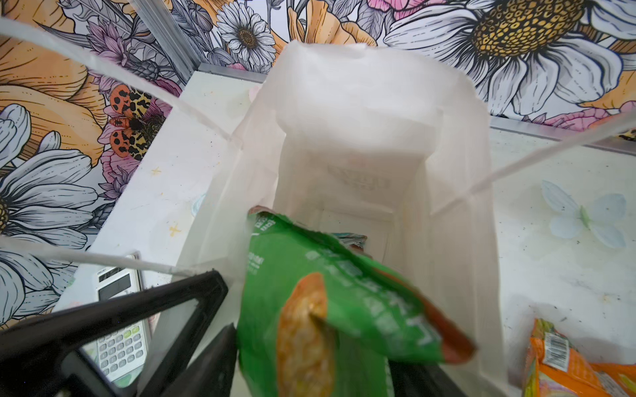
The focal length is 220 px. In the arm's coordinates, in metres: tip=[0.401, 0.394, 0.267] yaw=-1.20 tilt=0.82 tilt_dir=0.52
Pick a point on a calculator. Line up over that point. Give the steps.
Calculator: pixel (122, 346)
Where the gripper would land: (309, 337)
Offset right in the image: about -0.331 m
Offset up in the image: about -0.053 m
Image right, in the arm's axes = (cos(yaw), sin(yaw)) = (cos(-1.20), sin(-1.20)) = (0.362, -0.932)
Image up, in the arm's axes = (-sin(yaw), cos(yaw)) = (0.932, 0.362)
Move = offset right * image right + offset up * image up = -0.331 * (0.362, -0.932) + (-0.053) * (0.932, 0.362) = (-0.169, 0.289) m
Target = tip + move = (0.401, 0.394) + (-0.169, 0.289) = (0.232, 0.683) m
Distance to move = sqrt((-0.169)^2 + 0.289^2) = 0.335 m
Lined up before moving (within 0.02 m)? 0.335 >= 0.02, so no
